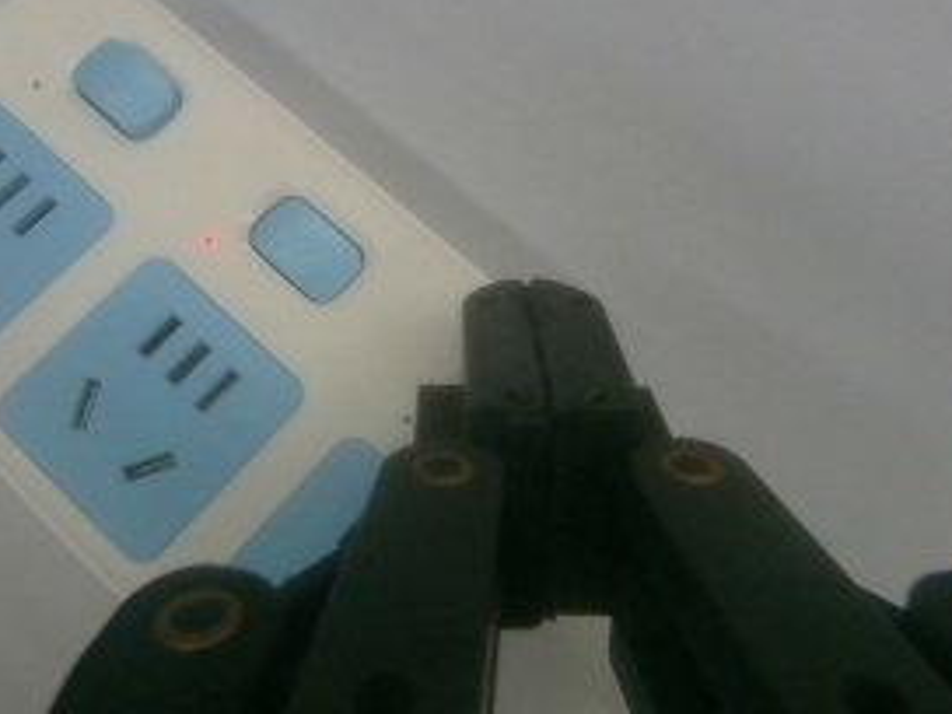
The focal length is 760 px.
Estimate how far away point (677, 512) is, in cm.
6.6
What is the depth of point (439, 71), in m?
0.164
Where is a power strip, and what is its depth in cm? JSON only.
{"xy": [145, 285], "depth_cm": 11.8}
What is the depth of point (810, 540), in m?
0.062
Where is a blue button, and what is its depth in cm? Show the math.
Position in the image: (127, 85)
Opposite edges: (103, 113), (155, 61)
Span in pixels = √((155 − 103)² + (113 − 61)²) = 74 px
Actual span ≈ 1.2 cm
Distance = focal length × actual span ÷ span in pixels = 760 × 1.2 ÷ 74 = 12.3 cm
